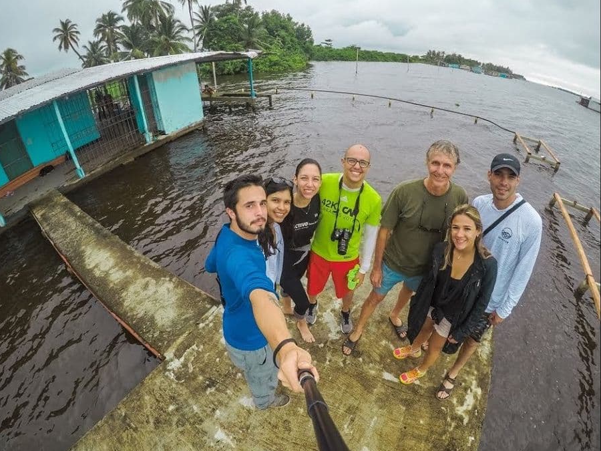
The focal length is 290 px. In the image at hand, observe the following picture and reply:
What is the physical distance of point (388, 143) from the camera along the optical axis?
57.0 ft

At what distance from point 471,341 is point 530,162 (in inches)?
713

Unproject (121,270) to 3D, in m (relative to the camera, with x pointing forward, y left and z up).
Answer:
(5.84, 3.62, -0.90)

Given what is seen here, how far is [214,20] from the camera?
40.7m

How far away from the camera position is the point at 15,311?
5921mm

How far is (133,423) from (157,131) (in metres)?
14.5

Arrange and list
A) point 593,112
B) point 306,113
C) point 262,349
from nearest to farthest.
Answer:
point 262,349, point 306,113, point 593,112

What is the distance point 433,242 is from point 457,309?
0.72 meters

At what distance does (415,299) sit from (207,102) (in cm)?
2431

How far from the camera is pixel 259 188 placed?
2092 millimetres

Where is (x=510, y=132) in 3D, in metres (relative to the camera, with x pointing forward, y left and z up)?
(21.94, -15.55, 6.88)

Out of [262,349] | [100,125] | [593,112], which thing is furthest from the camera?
[593,112]

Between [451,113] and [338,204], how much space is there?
90.5 ft

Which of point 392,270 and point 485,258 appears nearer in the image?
point 485,258

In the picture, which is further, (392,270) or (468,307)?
(392,270)

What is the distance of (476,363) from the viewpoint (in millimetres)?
3853

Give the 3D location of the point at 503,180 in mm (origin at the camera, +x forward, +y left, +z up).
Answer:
(2812, -1926, 426)

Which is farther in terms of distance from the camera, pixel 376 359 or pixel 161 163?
pixel 161 163

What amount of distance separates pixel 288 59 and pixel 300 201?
5485 centimetres

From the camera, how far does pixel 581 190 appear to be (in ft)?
48.1

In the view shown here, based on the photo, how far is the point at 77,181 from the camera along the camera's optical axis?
35.1 feet

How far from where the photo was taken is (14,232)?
8353mm

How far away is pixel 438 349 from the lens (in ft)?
11.0
